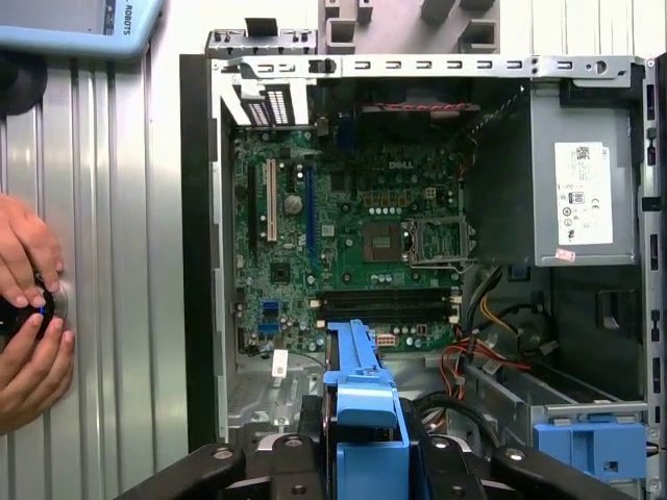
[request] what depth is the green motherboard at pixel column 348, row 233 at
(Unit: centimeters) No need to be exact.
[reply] Roughly 45 cm
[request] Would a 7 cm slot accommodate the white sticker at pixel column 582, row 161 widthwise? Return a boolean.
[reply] True
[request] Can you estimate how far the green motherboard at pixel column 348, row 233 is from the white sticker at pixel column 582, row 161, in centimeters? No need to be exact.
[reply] Roughly 22 cm
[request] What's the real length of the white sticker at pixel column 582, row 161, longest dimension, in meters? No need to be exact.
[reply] Roughly 0.08 m
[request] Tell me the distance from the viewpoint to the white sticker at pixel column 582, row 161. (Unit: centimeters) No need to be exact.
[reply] Roughly 31 cm
